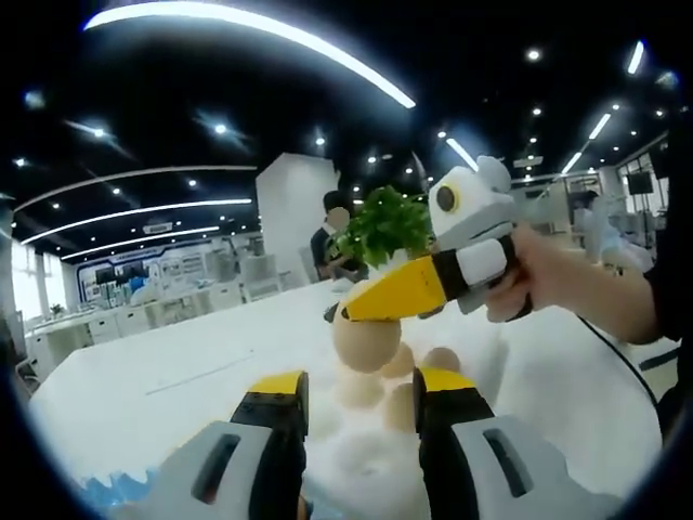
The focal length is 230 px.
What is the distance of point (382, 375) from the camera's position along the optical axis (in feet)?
0.656

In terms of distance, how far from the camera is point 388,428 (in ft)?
0.432

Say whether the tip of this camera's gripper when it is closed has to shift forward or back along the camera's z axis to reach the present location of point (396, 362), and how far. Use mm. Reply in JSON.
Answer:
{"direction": "forward", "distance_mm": 88}

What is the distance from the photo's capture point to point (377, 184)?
4777mm

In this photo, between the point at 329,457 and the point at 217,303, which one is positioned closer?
the point at 329,457

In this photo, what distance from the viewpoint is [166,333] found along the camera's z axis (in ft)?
1.824

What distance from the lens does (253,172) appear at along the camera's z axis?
384.7cm

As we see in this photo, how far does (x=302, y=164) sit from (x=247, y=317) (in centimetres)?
330.0

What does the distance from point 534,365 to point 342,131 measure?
152.06 inches

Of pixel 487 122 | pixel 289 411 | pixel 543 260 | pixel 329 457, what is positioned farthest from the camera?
pixel 487 122

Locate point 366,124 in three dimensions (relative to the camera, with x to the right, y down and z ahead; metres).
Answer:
(0.171, -2.225, 3.172)

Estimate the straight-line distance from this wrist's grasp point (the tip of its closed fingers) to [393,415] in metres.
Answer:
0.069

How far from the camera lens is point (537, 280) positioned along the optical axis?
0.508 feet

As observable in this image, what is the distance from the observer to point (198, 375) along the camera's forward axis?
0.291 metres

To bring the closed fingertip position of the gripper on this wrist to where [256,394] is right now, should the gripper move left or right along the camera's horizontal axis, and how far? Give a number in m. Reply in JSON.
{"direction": "left", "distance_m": 0.039}

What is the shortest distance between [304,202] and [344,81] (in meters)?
1.893

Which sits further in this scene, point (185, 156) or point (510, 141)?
point (510, 141)

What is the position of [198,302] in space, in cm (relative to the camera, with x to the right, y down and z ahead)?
(-186.4, 46.1, 223.5)

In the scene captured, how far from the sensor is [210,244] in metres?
4.410

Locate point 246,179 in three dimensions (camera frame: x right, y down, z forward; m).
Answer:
(-2.171, -1.676, 3.966)

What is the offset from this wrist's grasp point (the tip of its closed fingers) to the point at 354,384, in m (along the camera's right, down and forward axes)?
(0.001, 0.057, 0.061)

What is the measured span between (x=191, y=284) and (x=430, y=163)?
507.3cm

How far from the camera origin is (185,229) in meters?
4.064

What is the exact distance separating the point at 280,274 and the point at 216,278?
3.347 ft

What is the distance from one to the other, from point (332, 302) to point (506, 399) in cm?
59.2

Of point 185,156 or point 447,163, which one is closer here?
point 185,156

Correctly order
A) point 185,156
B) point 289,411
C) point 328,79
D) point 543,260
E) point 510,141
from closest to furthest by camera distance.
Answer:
point 289,411 → point 543,260 → point 328,79 → point 185,156 → point 510,141
